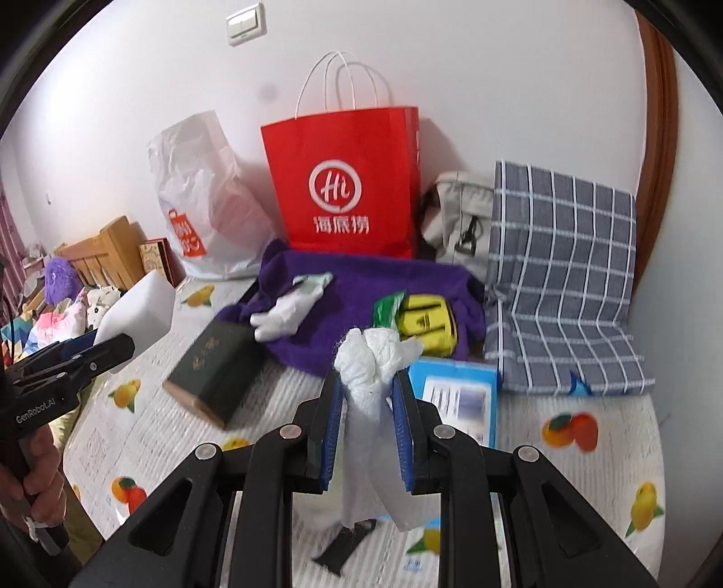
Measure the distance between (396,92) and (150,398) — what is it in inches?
24.76

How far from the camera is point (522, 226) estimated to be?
0.993 feet

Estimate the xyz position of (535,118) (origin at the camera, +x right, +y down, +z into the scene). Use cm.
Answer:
(28.9, -32.4, 32.9)

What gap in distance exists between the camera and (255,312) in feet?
1.30

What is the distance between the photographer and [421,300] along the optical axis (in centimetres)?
37.5

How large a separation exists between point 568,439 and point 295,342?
0.37 metres

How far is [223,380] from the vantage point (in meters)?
0.27

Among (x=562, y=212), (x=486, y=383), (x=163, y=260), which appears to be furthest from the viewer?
(x=163, y=260)

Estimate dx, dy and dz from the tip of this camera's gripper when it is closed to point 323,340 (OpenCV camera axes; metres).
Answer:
(-0.060, 0.008, 0.240)

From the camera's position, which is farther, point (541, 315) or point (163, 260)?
point (163, 260)

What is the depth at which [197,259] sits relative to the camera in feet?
1.49

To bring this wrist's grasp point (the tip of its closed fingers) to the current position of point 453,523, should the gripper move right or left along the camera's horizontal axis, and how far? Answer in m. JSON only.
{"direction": "right", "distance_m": 0.016}

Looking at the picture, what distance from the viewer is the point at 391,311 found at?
1.181ft

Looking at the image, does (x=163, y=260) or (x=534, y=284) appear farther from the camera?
(x=163, y=260)

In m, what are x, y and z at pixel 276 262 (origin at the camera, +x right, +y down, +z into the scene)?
(-0.163, -0.082, 0.480)

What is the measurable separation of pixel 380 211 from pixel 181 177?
33.4cm

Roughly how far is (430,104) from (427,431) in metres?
0.49

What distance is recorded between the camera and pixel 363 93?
378 mm

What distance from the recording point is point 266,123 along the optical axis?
441 millimetres

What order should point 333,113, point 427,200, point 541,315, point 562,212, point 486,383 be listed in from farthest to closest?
1. point 427,200
2. point 541,315
3. point 333,113
4. point 562,212
5. point 486,383

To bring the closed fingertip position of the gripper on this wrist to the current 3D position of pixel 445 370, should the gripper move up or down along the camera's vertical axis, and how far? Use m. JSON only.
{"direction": "down", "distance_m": 0.023}

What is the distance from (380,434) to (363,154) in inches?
14.18

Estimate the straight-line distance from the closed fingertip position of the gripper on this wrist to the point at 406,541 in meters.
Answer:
0.18

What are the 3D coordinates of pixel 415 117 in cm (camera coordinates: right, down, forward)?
(7.5, -29.7, 35.8)

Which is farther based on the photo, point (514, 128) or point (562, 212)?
point (514, 128)

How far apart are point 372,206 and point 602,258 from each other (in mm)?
363

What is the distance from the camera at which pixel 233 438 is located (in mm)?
270
